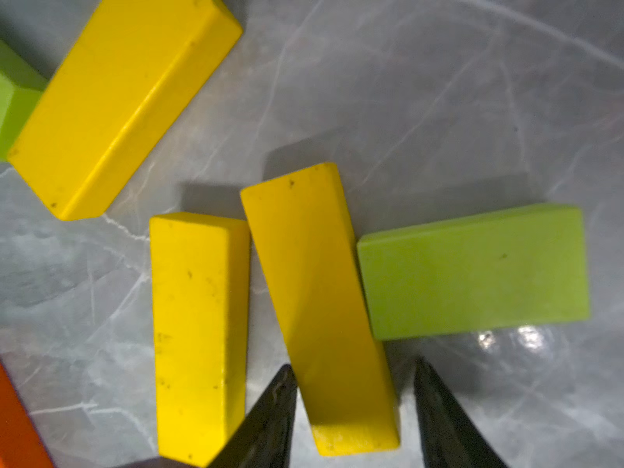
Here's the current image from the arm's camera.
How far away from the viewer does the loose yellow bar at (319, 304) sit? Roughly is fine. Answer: Its depth is about 8 centimeters.
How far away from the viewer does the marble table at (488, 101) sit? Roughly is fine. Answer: Its depth is about 7 centimeters.
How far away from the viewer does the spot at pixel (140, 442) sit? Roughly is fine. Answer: Its depth is about 14 centimeters.
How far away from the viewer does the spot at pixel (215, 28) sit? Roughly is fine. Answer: Its depth is about 8 centimeters.
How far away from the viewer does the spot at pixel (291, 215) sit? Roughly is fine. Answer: Its depth is about 8 centimeters.
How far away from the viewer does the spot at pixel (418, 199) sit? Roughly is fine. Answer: Its depth is about 8 centimeters.
